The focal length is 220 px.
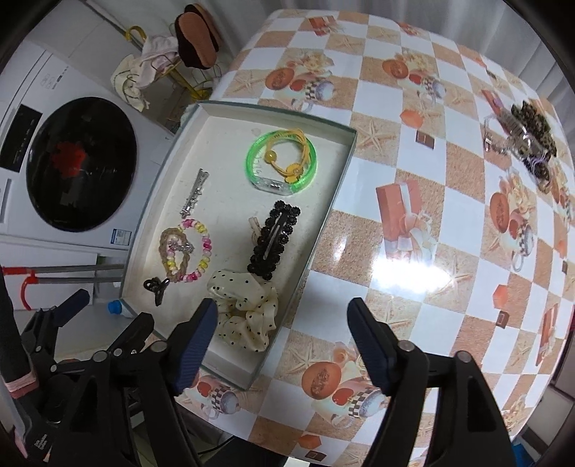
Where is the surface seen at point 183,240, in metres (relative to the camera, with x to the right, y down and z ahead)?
(-0.120, -0.006, 0.253)

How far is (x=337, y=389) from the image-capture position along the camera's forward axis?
206 mm

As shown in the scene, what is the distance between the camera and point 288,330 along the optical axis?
226mm

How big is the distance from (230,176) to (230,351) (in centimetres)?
20.7

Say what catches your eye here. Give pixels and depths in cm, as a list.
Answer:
- tablecloth (413, 107): 21.1 cm

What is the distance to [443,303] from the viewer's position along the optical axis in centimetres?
18.8

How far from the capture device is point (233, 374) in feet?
0.712

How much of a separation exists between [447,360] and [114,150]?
1010 mm

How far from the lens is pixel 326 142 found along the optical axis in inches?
9.11

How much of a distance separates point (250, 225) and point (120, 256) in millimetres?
900

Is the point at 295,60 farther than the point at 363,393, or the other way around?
the point at 295,60

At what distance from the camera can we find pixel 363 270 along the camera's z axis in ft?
0.703

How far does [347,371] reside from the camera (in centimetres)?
20.6

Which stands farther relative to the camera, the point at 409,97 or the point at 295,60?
the point at 295,60

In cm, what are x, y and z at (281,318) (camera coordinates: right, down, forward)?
(0.0, 7.6, 22.3)

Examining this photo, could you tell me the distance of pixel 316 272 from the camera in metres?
0.225

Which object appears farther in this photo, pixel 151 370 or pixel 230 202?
pixel 230 202

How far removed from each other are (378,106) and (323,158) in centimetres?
11.2
